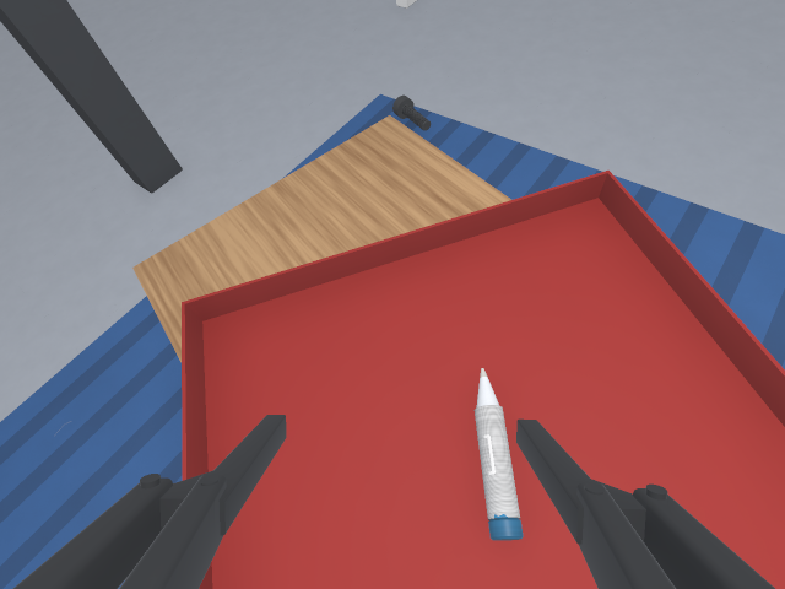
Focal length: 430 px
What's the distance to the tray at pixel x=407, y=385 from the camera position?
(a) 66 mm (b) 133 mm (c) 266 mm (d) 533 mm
c
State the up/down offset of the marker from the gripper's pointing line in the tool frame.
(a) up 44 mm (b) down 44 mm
b
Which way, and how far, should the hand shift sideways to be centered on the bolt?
Right 6 mm.
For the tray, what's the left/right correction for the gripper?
Right 4 mm.
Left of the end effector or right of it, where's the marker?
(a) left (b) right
b
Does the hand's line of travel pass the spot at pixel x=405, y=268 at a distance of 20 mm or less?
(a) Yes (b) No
b
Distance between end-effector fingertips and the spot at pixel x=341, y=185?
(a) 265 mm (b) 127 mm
a
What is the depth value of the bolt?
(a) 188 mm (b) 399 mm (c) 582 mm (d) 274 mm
b
